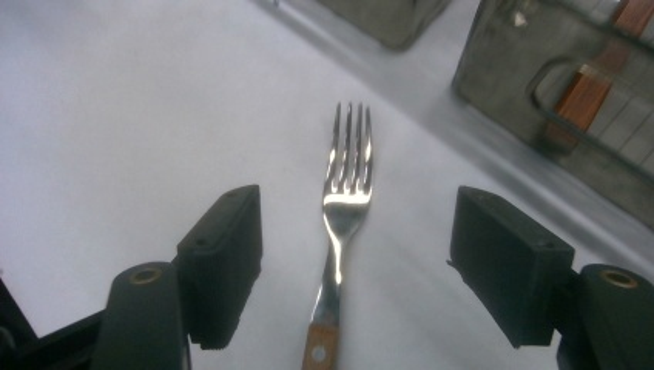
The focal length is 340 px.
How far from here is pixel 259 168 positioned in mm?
182

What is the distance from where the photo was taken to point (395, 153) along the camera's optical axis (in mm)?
173

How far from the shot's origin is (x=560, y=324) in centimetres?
6.7

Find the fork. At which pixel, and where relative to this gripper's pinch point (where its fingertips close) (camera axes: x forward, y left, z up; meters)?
(344, 195), offset (0.059, -0.001, 0.004)

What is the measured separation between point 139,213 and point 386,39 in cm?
16.7

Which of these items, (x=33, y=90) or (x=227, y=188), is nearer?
(x=227, y=188)

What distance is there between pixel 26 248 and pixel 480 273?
238 millimetres

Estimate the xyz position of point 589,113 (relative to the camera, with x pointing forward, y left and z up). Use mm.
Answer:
(151, -120, 33)

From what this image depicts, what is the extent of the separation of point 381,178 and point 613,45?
0.327 ft

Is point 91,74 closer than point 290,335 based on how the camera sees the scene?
No

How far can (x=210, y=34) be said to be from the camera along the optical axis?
0.687 feet

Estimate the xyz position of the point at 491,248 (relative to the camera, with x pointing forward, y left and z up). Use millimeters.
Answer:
(82, -41, -15)

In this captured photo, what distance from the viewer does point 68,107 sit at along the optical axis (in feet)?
0.697

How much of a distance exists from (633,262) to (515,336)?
4.62 inches

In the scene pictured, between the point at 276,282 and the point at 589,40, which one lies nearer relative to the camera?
the point at 589,40

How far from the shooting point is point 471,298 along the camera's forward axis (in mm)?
152

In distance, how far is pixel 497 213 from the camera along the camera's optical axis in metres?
0.082

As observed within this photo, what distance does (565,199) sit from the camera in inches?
6.10
